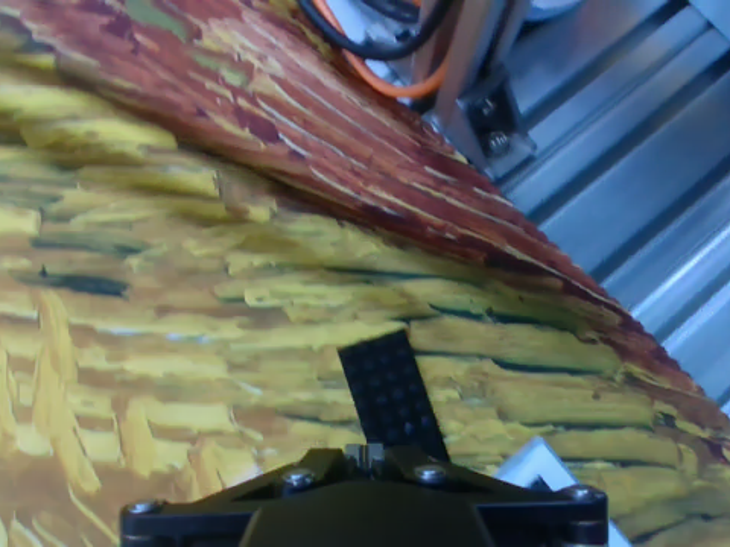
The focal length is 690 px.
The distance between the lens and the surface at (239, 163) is 30.6cm.
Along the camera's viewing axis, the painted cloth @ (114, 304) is 29.4cm out.
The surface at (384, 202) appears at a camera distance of 30.5cm.
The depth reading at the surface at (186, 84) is 31.3cm.
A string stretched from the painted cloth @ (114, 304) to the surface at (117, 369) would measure 2.8cm.
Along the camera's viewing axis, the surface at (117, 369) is 29.0cm out.
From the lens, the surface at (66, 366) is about 29.0cm away.
